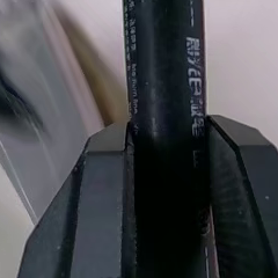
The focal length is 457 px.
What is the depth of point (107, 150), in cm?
8.0
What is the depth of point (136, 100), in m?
0.094
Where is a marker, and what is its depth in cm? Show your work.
Position in the image: (163, 96)
Endpoints: (128, 96), (205, 93)
Size in the image = sqrt((205 - 128)**2 + (96 - 93)**2) = 77 px
Real size ~ 1.6 cm
Depth = focal length * real size / size in the image = 457 * 1.6 / 77 = 9.5 cm
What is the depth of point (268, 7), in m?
0.446
